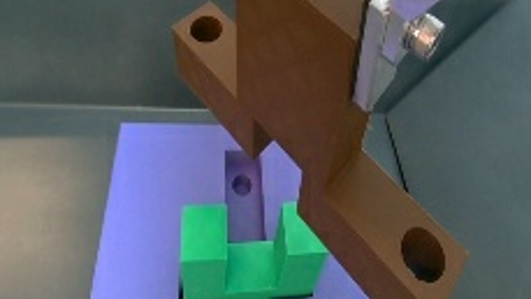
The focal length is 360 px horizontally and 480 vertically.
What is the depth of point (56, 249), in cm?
32.3
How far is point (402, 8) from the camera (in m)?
0.101
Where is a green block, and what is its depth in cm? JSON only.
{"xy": [205, 239], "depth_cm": 23.9}
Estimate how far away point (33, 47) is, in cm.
37.1
